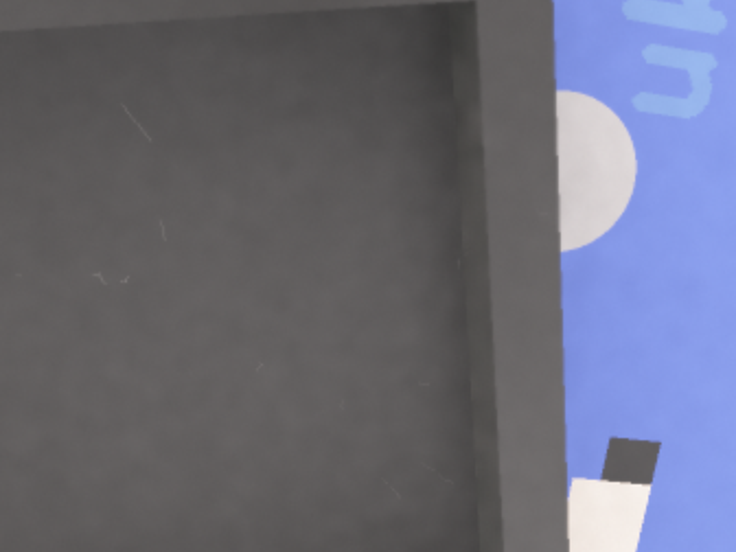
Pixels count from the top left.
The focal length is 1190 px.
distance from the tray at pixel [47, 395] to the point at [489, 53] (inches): 2.8
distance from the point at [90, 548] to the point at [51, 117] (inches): 2.2
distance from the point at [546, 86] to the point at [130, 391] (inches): 2.6
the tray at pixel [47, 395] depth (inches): 5.9
